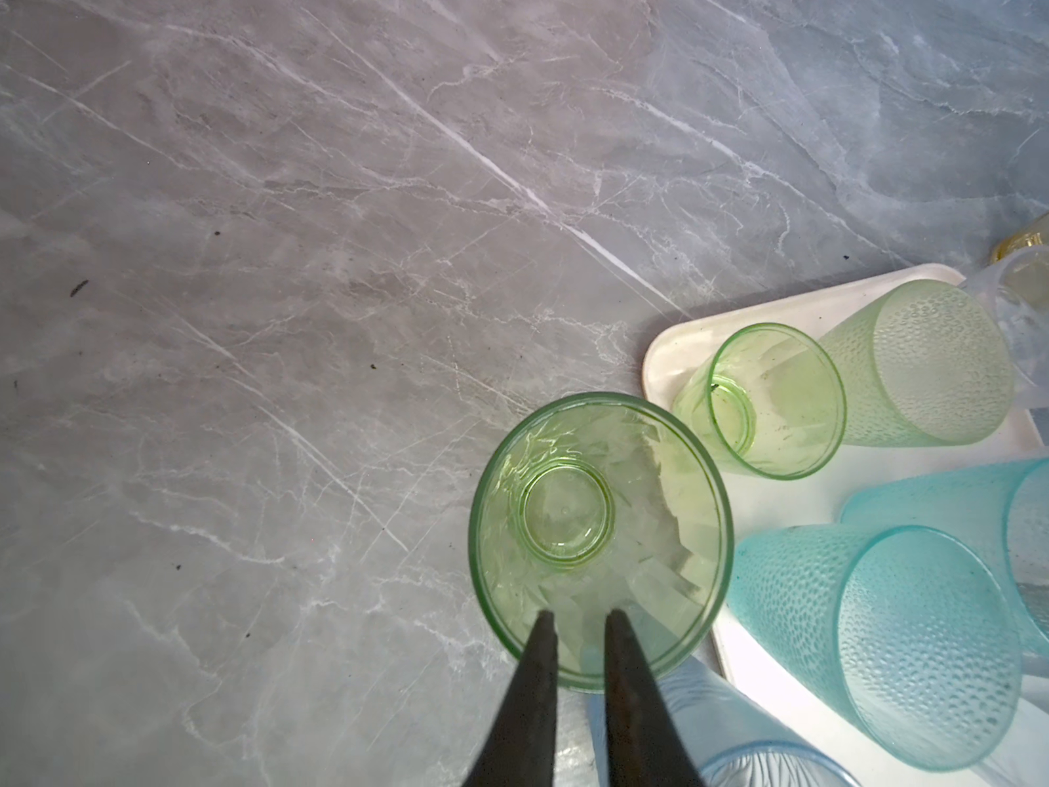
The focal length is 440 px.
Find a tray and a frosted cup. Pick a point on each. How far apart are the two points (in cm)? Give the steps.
Tray: at (771, 504), depth ~ 28.6 cm
Frosted cup: at (876, 610), depth ~ 16.4 cm
Difference across the image ~ 1.4 cm
Depth difference = 28.6 - 16.4 = 12.2 cm
Straight-line distance = sqrt(difference across the image**2 + depth difference**2) = sqrt(1.4**2 + 12.2**2) = 12.3 cm
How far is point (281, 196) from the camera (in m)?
0.289
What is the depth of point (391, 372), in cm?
27.5
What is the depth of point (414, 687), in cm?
24.3
